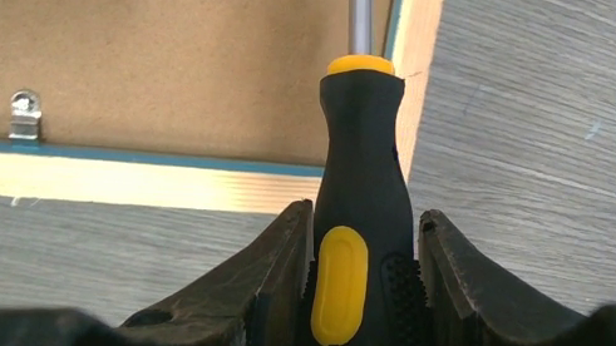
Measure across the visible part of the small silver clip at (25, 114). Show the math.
Real size ≈ 1.7 cm
Edges: (24, 141), (27, 89)
Size in pixels = √((27 - 24)² + (141 - 89)²) = 52 px
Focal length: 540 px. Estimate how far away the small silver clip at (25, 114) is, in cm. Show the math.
Depth = focal length × real size / size in pixels = 540 × 1.7 / 52 = 17.7 cm
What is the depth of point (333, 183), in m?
0.125
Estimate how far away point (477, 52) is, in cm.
21.0
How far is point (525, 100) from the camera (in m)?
0.221
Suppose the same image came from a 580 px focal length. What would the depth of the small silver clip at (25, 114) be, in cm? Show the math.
Depth = focal length × real size / size in pixels = 580 × 1.7 / 52 = 19.0 cm
